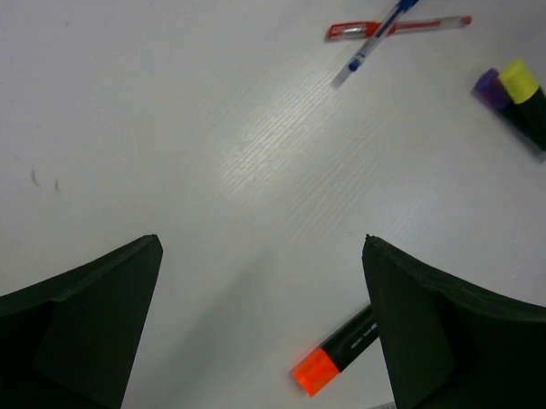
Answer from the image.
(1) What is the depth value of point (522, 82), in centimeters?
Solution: around 31.9 cm
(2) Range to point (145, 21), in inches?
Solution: around 11.3 in
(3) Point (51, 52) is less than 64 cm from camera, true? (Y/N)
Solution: Y
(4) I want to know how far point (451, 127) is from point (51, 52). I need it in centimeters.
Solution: around 35.5 cm
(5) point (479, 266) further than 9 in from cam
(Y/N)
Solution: Y
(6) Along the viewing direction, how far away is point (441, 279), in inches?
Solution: around 3.8 in
